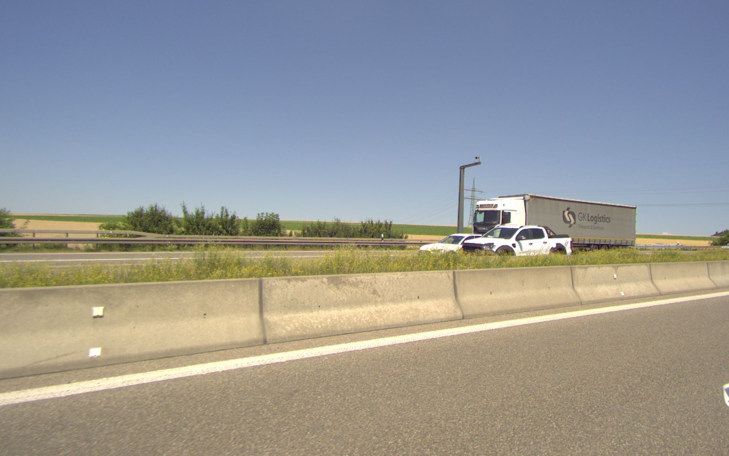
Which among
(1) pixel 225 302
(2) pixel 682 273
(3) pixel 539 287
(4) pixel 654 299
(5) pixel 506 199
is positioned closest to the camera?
(1) pixel 225 302

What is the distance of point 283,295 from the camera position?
5.41 meters

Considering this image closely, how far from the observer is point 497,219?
25566mm

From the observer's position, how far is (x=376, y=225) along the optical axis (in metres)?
33.7

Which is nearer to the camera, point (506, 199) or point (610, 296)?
point (610, 296)

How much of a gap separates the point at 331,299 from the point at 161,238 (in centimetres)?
2018

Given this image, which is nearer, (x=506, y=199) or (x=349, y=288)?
(x=349, y=288)

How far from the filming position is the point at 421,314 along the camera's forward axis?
20.9 ft

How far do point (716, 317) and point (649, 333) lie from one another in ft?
8.91

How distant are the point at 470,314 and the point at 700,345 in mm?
3170

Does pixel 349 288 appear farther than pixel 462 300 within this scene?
No

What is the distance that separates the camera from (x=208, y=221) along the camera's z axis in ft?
87.8

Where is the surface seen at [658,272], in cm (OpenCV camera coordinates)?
(818, 120, 1090)

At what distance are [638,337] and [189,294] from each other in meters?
6.35

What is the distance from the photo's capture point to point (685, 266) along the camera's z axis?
1180cm

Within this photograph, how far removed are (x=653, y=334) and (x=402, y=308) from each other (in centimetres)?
381

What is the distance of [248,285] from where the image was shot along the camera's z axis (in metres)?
5.15

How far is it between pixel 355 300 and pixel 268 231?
925 inches

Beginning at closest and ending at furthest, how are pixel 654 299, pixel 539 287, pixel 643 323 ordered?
pixel 643 323
pixel 539 287
pixel 654 299

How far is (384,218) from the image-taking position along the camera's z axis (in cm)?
3428

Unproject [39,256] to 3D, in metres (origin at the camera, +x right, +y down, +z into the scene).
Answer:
(-5.05, 0.43, 6.03)

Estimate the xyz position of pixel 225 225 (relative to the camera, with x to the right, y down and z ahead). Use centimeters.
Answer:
(-981, -21, 2751)

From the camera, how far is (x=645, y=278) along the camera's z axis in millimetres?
10434
